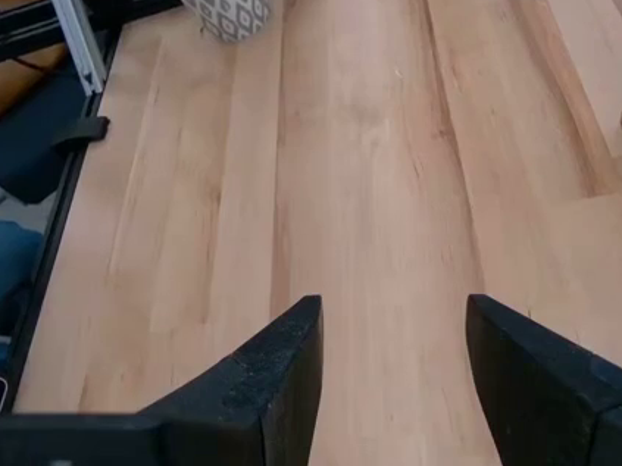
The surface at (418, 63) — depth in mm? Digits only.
382
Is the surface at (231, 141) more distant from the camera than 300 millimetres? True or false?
True.
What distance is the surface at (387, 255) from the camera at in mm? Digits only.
304
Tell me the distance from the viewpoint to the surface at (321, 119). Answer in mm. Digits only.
386
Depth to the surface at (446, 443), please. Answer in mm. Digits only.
237
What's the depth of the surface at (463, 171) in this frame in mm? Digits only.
314
